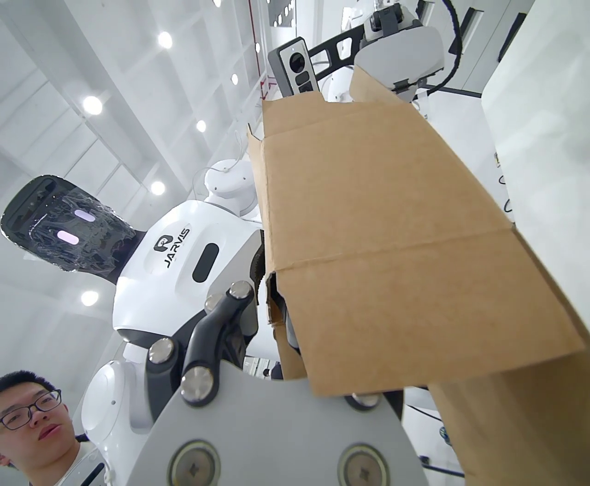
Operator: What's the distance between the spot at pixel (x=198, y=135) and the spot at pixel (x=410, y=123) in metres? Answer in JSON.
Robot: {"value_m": 5.380}
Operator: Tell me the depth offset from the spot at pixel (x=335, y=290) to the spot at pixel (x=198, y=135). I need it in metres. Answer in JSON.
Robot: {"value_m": 4.611}
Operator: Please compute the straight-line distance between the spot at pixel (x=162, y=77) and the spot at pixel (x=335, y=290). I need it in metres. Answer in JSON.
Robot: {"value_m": 5.037}
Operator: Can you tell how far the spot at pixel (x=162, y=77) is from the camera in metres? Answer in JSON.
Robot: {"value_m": 3.702}
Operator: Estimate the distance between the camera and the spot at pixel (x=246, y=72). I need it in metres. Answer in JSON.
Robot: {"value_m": 5.177}
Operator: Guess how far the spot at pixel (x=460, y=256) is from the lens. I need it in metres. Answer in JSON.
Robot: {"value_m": 0.062}
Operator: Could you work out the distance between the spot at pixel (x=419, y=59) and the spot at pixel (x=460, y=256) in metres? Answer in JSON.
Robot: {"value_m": 0.149}
